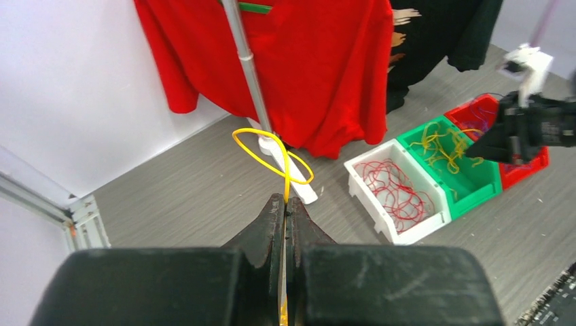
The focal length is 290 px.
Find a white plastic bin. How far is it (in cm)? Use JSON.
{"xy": [390, 151], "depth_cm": 59.2}
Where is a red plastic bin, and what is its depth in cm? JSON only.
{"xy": [473, 115], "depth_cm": 62.5}
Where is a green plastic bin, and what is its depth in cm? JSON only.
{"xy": [473, 186], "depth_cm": 59.2}
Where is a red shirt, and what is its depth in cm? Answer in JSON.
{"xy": [320, 40], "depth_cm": 41.3}
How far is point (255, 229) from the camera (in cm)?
9.6
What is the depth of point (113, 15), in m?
0.50
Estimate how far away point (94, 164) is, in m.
0.66
